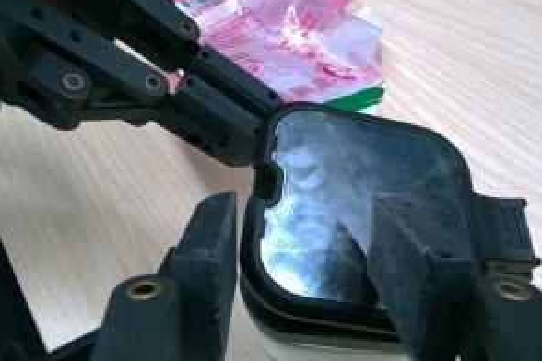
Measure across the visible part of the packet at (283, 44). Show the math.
True span ≈ 11.2 cm
Endpoints: (211, 44), (378, 44)
Span in pixels = 378 − 211 = 167 px
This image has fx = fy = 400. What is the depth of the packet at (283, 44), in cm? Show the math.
Distance from the camera = focal length × true span ÷ span in pixels = 400 × 11.2 ÷ 167 = 26.8 cm
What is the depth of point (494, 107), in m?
0.268
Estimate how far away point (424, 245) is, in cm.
7.3
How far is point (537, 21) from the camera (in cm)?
31.3
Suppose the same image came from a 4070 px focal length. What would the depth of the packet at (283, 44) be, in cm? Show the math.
Distance from the camera = focal length × true span ÷ span in pixels = 4070 × 11.2 ÷ 167 = 273.0 cm
